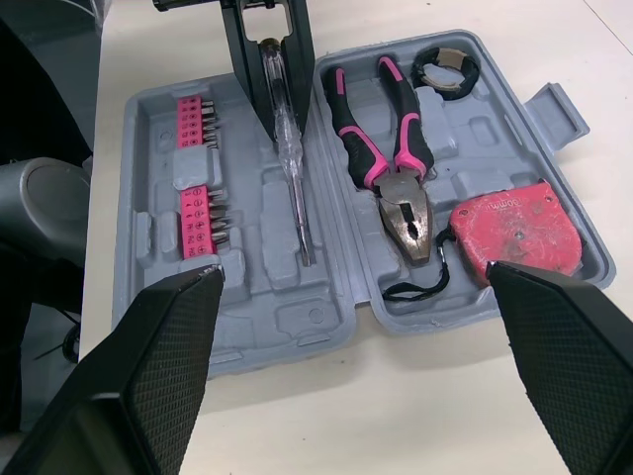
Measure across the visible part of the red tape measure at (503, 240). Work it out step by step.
True size: about 6.0 cm
Edges: (462, 250), (572, 224)
Size in pixels = sqrt((572 - 462)^2 + (250 - 224)^2) = 113 px
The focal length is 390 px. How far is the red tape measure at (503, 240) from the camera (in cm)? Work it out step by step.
Depth = focal length * true size / size in pixels = 390 * 6.0 / 113 = 20.7 cm
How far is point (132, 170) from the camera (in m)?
0.232
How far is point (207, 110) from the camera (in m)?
0.257
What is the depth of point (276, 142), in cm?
23.4
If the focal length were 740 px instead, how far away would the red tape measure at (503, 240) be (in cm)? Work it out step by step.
Depth = focal length * true size / size in pixels = 740 * 6.0 / 113 = 39.3 cm
